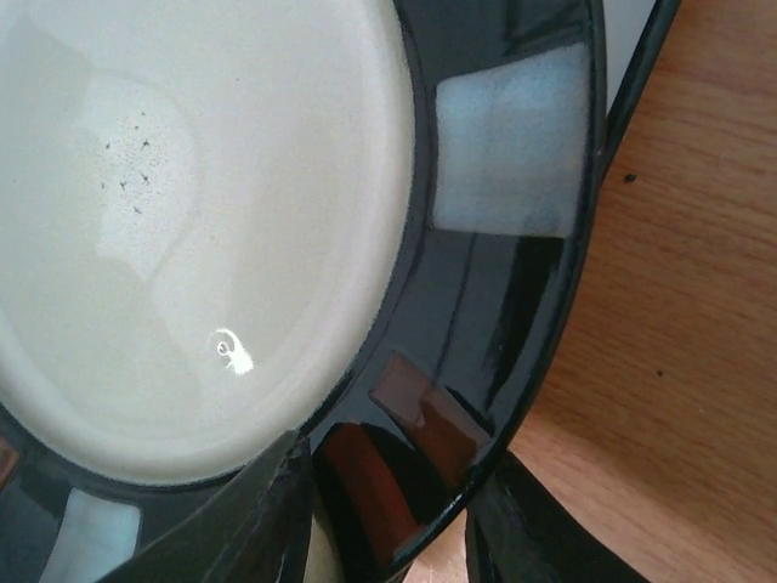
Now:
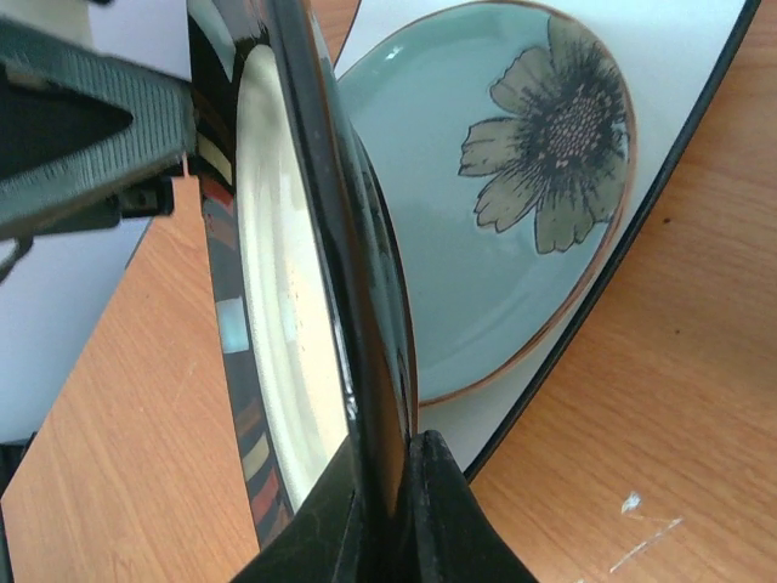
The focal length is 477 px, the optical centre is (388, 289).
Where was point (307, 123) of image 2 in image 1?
moved
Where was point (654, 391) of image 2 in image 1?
[630, 473]
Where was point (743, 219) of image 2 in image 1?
[764, 171]
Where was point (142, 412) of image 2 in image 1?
out of view
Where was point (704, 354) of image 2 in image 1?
[708, 413]
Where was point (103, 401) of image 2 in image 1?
out of view
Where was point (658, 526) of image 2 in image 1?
out of view
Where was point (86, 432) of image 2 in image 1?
out of view
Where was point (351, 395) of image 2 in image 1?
moved
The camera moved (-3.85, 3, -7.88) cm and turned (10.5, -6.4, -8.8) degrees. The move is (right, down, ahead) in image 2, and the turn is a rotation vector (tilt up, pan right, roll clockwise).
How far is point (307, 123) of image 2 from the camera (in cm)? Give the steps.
Match in image 1: it moved, so can't triangulate
Depth: about 7.3 cm
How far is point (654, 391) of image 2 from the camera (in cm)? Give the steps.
Match in image 1: (630, 473)
Lens distortion: small
Without the rotation = (630, 473) rotated by (-10.5, 6.4, 8.8) degrees = (688, 647)
Shift in y = 647 - 391 = 256 px
Pixels from centre = 647 - 289 = 358 px
Depth = (focal length * move down - pixels from centre * move ahead) / shift = (477 * 3 - 358 * (-7.88)) / 256 = (1431 - (-2821.04)) / 256 = 4252.04 / 256 = 16.6 cm
